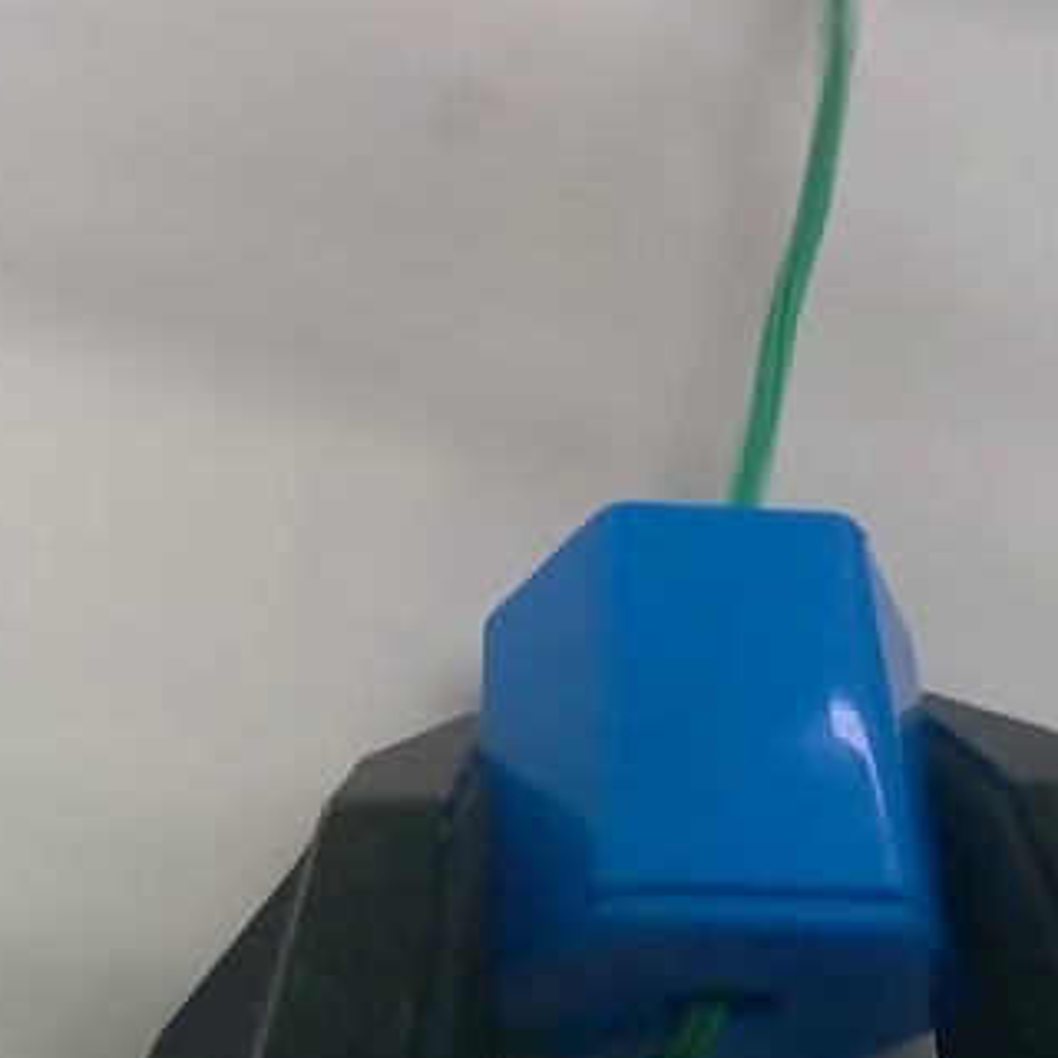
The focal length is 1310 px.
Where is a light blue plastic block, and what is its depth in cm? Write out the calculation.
Pixel: (699, 679)
Edges: (493, 806), (919, 783)
Span in pixels = sqrt((919 - 493)^2 + (806 - 783)^2) = 427 px
True span: about 2.7 cm
Distance = focal length * true span / span in pixels = 1310 * 2.7 / 427 = 8.3 cm
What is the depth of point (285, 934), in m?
0.068
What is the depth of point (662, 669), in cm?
8.3
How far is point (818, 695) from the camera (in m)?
0.083
